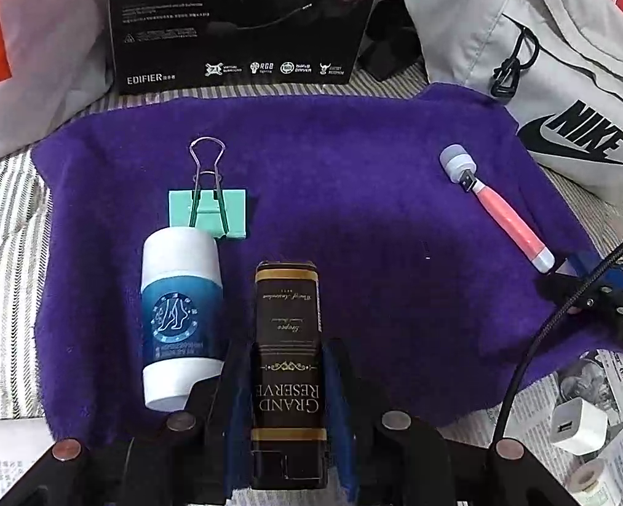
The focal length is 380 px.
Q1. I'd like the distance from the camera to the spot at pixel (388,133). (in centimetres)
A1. 26.8

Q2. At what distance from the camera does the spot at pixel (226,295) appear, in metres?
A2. 0.183

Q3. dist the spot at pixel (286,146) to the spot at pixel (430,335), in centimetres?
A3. 15.0

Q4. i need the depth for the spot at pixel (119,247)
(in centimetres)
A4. 17.9

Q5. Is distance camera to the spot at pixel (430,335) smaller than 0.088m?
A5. No.

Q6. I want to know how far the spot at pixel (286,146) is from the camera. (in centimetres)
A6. 24.5

